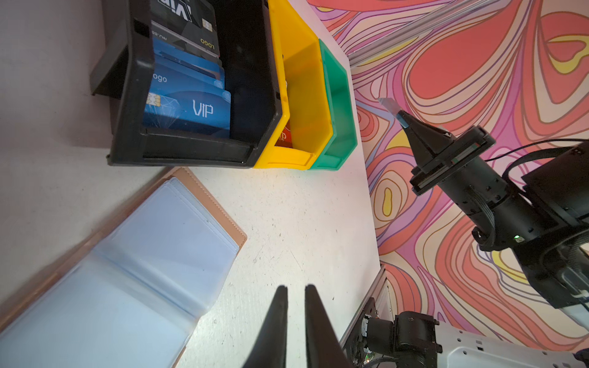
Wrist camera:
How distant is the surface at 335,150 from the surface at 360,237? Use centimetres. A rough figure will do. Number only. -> 28
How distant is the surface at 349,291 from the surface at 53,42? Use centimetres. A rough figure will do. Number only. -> 53
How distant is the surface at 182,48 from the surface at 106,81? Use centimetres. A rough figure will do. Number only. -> 9
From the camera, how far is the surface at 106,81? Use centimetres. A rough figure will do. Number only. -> 13
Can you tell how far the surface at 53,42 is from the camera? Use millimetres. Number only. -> 132
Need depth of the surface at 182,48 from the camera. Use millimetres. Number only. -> 189
